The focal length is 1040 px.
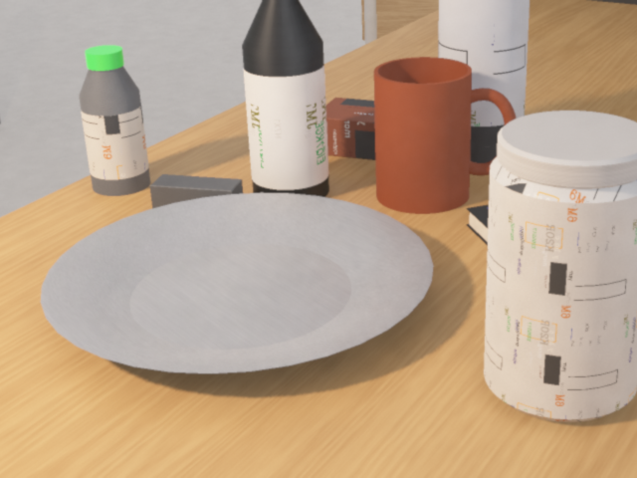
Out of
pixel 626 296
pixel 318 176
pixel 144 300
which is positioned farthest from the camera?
pixel 318 176

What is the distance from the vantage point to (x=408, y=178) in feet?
2.665

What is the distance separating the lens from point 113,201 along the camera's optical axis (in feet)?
2.861

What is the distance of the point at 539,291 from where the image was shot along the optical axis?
0.529 m

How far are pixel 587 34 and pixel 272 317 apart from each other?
0.788m

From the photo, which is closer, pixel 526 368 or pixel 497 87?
pixel 526 368

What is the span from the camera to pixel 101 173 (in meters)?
0.876

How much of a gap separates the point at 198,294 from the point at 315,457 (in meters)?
0.196

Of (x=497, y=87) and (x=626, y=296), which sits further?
(x=497, y=87)

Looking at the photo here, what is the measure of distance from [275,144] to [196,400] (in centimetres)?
28.3

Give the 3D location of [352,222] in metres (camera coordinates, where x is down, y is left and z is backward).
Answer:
(-0.012, -0.026, -0.774)

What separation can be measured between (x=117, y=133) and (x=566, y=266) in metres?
0.459

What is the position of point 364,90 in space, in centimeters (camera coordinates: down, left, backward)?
(-16.1, -5.0, -112.5)

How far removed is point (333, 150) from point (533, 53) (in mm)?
401

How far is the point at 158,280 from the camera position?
0.730m

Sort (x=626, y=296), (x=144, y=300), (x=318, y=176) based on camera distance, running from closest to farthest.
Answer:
(x=626, y=296)
(x=144, y=300)
(x=318, y=176)

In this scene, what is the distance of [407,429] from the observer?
22.23 inches

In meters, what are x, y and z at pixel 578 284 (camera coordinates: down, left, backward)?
(0.023, -0.131, -0.521)

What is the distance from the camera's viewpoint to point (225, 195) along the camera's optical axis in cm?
81.7

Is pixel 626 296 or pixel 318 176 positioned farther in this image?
pixel 318 176

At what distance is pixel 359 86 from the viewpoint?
1.139 metres

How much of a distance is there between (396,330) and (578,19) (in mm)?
844

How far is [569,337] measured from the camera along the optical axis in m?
0.534
